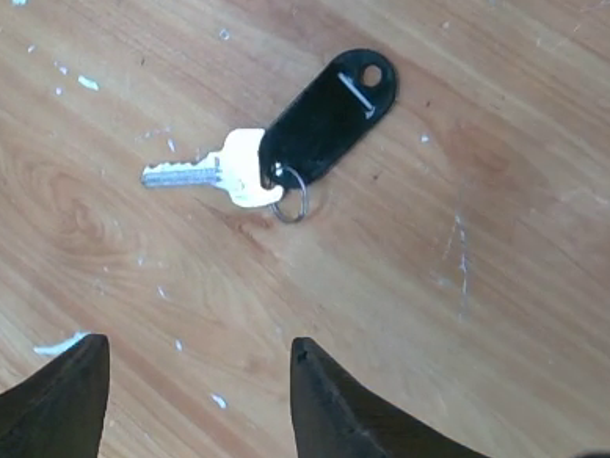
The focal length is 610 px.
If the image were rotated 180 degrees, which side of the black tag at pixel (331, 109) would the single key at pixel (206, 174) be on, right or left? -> Right.
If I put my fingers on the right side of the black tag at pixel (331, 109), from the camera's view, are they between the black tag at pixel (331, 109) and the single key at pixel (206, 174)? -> No.
